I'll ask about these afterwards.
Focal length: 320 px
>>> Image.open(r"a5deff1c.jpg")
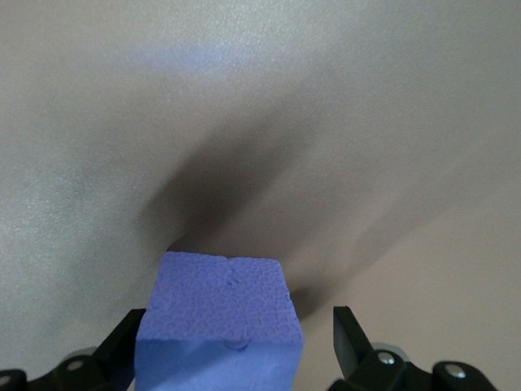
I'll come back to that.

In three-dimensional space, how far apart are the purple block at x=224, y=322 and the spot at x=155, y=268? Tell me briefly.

Approximately 2.3 in.

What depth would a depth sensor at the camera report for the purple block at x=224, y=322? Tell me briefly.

About 4.5 in.

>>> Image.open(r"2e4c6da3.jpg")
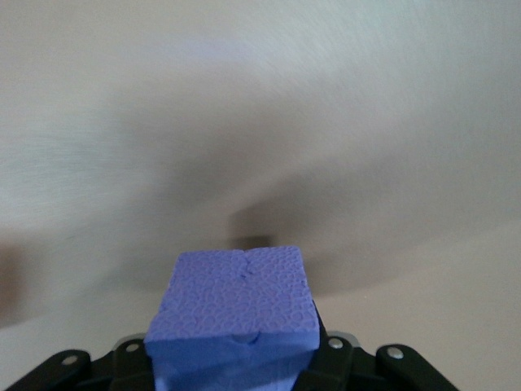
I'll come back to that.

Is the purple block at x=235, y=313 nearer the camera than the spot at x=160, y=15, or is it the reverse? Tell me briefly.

Should be the purple block at x=235, y=313.

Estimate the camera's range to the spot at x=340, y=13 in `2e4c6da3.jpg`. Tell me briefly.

That's 5.9 in.

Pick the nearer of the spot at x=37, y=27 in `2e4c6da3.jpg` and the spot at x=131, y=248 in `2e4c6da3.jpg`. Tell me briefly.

I'd say the spot at x=37, y=27 in `2e4c6da3.jpg`.

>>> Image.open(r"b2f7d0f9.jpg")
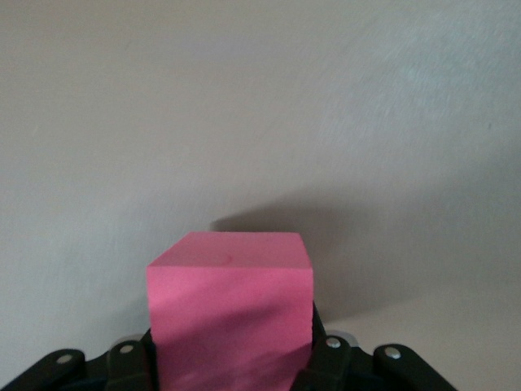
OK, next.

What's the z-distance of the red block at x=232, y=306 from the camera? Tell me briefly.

About 4.4 in from the camera.

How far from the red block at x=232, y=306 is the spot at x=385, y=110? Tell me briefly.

Somewhere around 4.9 in.

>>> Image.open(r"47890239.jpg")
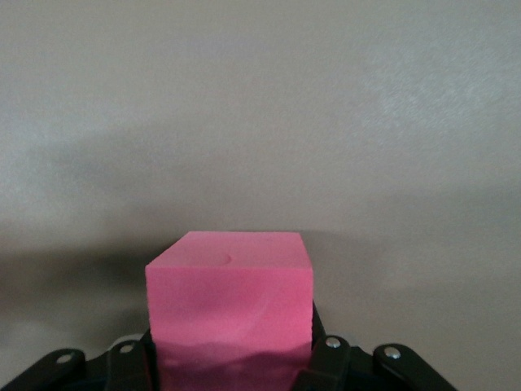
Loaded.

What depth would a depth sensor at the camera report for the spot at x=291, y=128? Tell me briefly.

The depth is 7.7 in.

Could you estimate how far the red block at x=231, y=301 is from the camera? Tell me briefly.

Around 4.4 in.

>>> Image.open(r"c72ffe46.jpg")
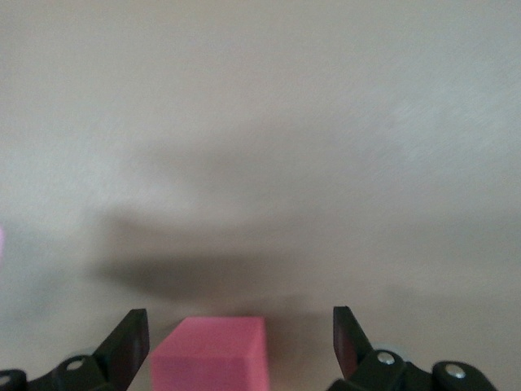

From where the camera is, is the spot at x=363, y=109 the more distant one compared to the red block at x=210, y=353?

Yes

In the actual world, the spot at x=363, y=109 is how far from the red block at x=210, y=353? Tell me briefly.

About 7.3 in, straight-line.

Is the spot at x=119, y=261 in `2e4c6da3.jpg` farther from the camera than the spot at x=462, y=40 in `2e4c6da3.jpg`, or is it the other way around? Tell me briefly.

Farther: the spot at x=119, y=261 in `2e4c6da3.jpg`

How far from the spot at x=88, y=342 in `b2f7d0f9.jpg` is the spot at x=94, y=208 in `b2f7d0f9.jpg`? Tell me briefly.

I get 3.5 in.

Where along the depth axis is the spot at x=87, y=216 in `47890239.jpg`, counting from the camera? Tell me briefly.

The camera is 8.2 in from the spot at x=87, y=216 in `47890239.jpg`.

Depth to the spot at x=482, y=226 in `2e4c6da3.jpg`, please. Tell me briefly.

It's 7.3 in away.

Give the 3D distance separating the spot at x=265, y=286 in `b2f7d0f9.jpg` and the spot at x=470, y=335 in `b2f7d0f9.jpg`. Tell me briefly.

My estimate is 5.3 in.

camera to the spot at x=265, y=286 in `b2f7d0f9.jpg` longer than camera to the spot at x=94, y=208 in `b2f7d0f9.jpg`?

No

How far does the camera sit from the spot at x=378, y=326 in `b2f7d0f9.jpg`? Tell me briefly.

It's about 6.9 in away.

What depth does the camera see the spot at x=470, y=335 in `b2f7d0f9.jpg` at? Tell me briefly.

The spot at x=470, y=335 in `b2f7d0f9.jpg` sits about 6.7 in away.

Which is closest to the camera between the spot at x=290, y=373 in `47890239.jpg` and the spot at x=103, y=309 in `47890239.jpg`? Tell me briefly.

The spot at x=290, y=373 in `47890239.jpg` is nearer the lens.

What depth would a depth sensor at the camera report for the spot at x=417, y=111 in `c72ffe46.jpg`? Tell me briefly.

The spot at x=417, y=111 in `c72ffe46.jpg` sits about 8.7 in away.

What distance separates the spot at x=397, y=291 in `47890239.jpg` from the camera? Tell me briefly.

It's 7.7 in away.

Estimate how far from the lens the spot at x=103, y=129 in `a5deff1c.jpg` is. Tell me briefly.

Somewhere near 5.1 in.

